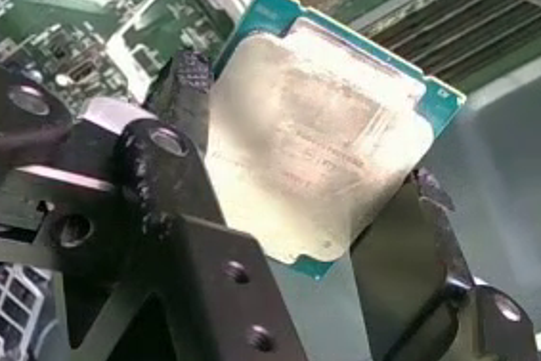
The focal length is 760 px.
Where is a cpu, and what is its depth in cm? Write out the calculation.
Pixel: (318, 148)
Edge pixels: (210, 84), (394, 191)
Size in pixels = √((394 - 210)² + (191 - 84)²) = 213 px
Real size ≈ 4.2 cm
Distance from the camera = focal length · real size / size in pixels = 760 · 4.2 / 213 = 15.0 cm
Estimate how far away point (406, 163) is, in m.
0.147
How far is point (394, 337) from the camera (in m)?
0.132
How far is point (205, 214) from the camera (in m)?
0.100
